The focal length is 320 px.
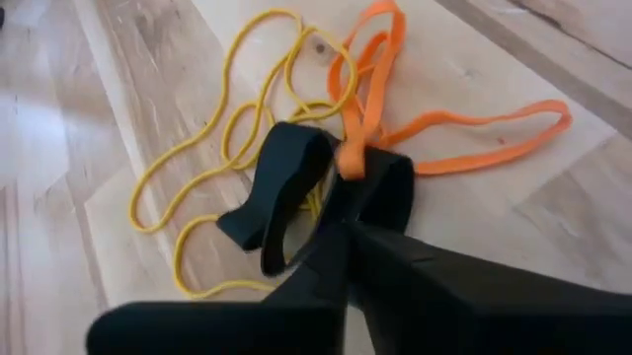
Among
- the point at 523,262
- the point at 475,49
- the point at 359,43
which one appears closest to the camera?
the point at 523,262

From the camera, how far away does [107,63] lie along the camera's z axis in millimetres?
233

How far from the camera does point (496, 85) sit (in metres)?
0.12

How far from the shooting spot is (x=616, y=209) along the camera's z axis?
9.6 cm

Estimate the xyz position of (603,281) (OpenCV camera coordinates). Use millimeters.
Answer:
(84, 30, 93)

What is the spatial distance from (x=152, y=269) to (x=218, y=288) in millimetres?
44

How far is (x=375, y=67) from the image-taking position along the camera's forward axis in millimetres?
135

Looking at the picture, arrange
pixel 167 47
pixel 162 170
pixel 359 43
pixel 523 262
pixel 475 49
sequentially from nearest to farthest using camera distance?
1. pixel 523 262
2. pixel 475 49
3. pixel 359 43
4. pixel 162 170
5. pixel 167 47

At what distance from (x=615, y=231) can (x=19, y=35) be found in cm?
46.3

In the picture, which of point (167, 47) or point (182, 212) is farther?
point (167, 47)

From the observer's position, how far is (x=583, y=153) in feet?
0.34

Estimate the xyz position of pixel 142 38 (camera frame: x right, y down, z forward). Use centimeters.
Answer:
(-12.3, -9.9, 22.3)

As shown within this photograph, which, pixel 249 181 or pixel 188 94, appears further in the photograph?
pixel 188 94

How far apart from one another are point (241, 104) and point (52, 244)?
0.509 feet

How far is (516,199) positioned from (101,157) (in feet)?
0.76

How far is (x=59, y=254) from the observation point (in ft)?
0.64

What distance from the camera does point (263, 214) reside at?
12.4 centimetres

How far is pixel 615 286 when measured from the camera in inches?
3.61

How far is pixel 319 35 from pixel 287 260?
0.363 feet

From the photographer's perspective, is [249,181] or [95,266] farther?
[95,266]

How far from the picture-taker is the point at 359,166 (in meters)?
0.10

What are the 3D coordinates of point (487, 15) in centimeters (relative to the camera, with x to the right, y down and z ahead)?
(6.9, -6.7, 12.9)

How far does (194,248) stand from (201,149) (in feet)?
0.17
